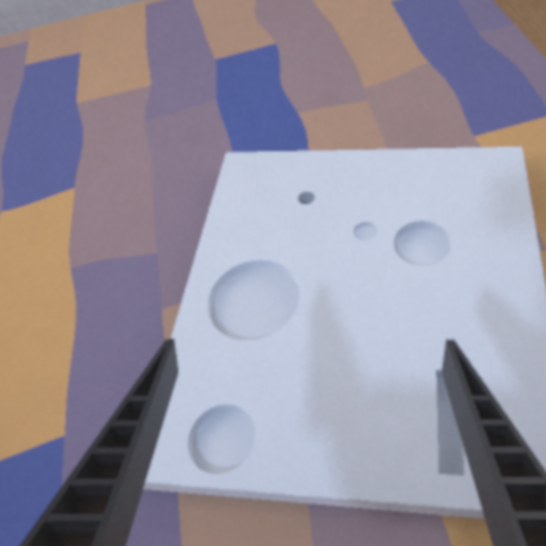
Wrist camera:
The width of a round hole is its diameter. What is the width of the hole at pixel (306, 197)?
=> ~1 centimeter
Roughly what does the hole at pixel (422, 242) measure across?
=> ~3 centimeters
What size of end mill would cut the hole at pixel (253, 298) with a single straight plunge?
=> ~5 centimeters
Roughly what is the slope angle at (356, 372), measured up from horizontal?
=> ~0 degrees
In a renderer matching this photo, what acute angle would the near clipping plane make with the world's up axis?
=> ~54 degrees
